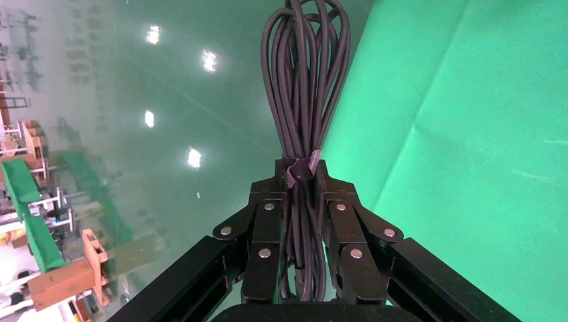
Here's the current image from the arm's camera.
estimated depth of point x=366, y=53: 39.8 cm
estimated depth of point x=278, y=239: 10.2 cm
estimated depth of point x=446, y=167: 36.7 cm
